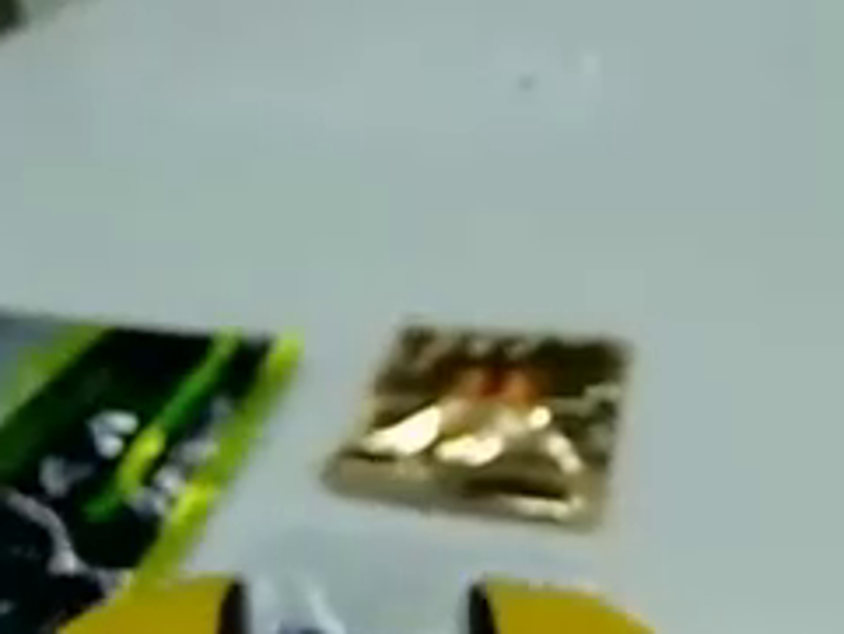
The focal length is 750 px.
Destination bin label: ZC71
**Question:** Which is farther away in this picture, the gold foil sachet at pixel column 481, row 415 or the white tabletop at pixel column 831, row 225?
**Answer:** the white tabletop

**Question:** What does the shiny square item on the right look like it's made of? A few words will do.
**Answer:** Crinkly metallic foil

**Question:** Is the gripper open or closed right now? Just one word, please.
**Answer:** Open

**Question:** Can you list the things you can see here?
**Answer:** I can see a shiny gold packet, a dark packet with bright green stripes, a pale surface and two yellow gripper fingertips.

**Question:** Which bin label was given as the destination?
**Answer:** The destination bin label is ZC71.

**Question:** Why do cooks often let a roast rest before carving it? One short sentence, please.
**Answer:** Resting helps the meat hold on to its juices when it is cut.

